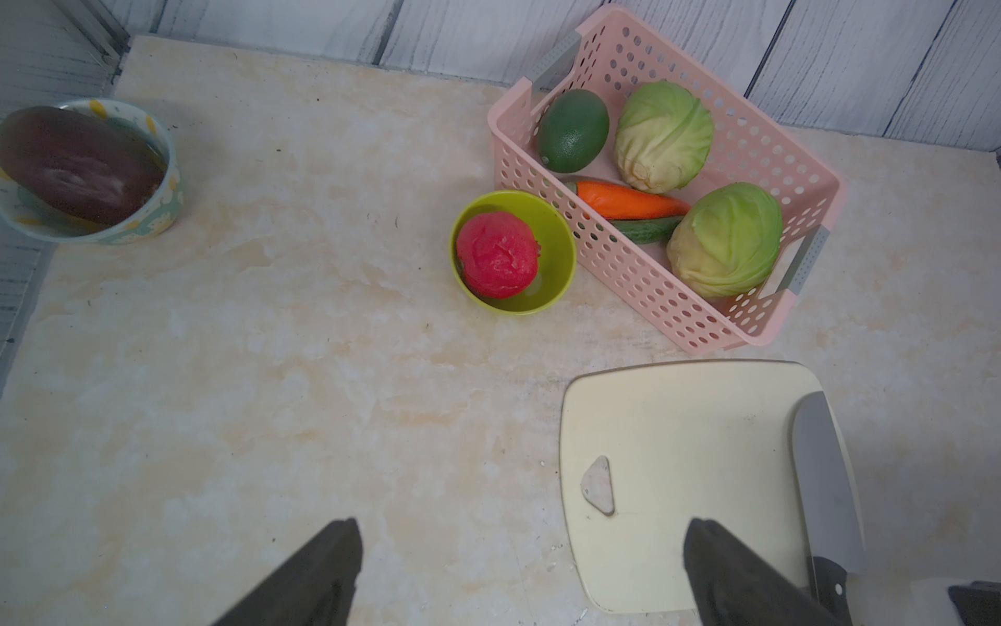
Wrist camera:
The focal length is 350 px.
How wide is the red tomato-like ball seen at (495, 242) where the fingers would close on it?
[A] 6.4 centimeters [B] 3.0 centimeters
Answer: A
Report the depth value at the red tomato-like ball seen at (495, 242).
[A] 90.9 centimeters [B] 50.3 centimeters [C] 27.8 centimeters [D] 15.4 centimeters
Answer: C
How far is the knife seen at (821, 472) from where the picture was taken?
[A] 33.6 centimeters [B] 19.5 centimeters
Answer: A
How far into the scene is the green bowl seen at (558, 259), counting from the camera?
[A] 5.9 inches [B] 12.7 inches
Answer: B
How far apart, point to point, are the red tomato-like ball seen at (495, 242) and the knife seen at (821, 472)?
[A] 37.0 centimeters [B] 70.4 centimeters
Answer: A
